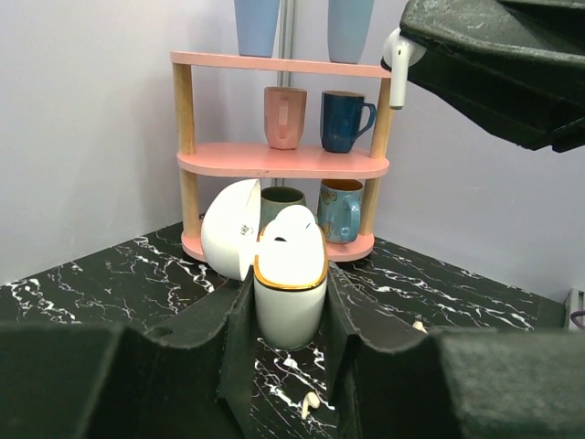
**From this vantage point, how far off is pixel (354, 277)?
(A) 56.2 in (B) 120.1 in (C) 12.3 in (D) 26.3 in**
D

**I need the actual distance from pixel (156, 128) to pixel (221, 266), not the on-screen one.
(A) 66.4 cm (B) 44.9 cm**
A

